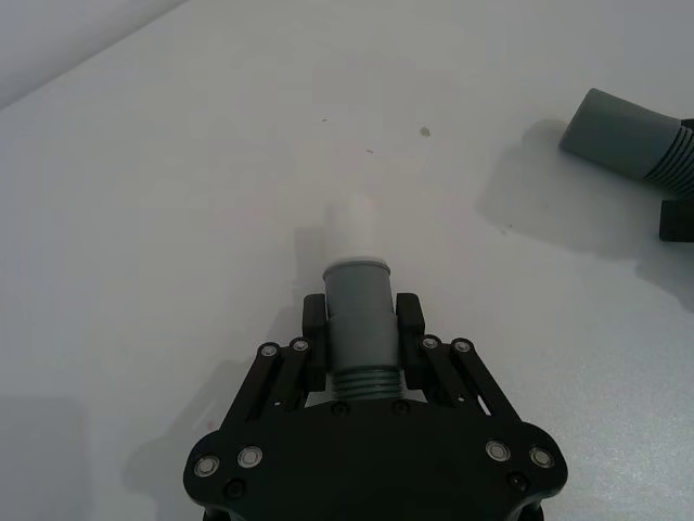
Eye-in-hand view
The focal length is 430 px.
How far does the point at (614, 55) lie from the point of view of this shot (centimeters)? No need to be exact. 21 cm
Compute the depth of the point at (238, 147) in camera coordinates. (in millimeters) 176 mm
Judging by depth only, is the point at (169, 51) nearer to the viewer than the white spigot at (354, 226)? no
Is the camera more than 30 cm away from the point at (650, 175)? no
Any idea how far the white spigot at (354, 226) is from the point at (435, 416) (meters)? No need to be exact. 0.07 m
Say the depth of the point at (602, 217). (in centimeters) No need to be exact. 17 cm
